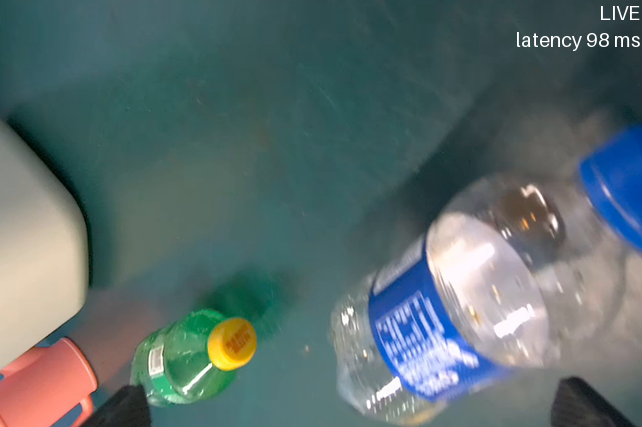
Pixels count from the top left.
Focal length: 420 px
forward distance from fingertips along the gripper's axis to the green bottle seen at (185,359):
15.0cm
